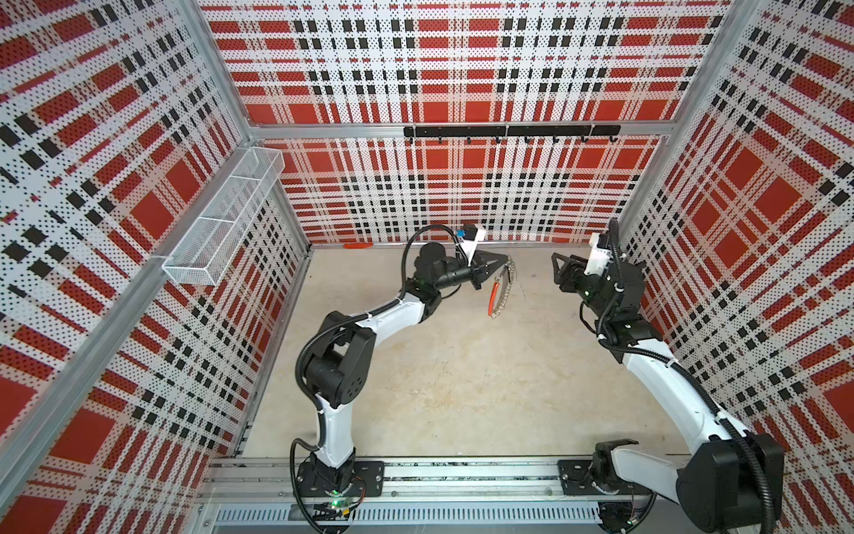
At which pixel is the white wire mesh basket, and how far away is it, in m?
(204, 253), 0.703 m
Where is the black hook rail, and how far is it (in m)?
(526, 131), 0.904 m
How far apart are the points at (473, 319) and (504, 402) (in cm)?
26.8
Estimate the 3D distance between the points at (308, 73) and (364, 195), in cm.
39.0
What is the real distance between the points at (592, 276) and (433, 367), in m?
0.495
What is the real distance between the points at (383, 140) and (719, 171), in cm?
88.9
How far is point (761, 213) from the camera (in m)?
0.695
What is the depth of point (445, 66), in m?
0.815
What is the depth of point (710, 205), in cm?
82.3
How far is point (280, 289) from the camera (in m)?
1.134
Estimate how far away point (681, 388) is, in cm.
47.4
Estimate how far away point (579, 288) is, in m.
0.697
